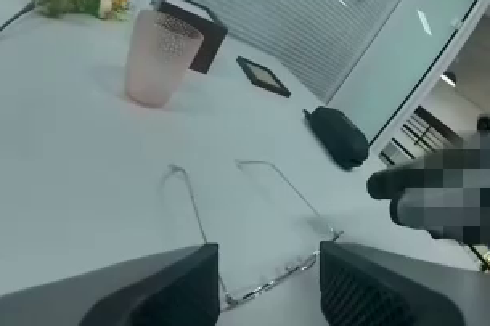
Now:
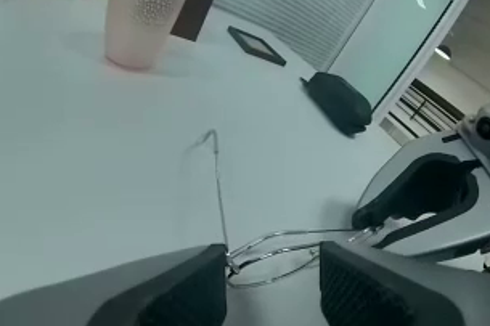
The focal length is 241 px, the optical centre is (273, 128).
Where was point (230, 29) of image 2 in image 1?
[239, 60]
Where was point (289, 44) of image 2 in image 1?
[297, 70]
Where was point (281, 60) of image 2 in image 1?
[286, 91]
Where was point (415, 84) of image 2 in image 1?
[418, 111]
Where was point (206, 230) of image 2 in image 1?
hidden
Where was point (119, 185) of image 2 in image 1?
[140, 216]
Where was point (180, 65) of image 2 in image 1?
[192, 99]
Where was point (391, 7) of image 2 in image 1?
[397, 34]
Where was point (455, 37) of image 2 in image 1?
[461, 63]
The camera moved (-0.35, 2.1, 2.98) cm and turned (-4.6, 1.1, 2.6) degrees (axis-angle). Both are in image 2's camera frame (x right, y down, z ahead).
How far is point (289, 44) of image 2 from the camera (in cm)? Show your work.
Match in image 1: (297, 70)
Lens distortion: small
Without the rotation = (297, 70) rotated by (4.6, -1.1, -2.6) degrees = (290, 48)
Shift in y = 48 − 44 = 4 px, too small to triangulate
Depth by eye ≈ 112.5 cm
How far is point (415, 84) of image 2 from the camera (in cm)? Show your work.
Match in image 1: (418, 111)
Lens distortion: too large to triangulate
Depth by eye ≈ 209.0 cm
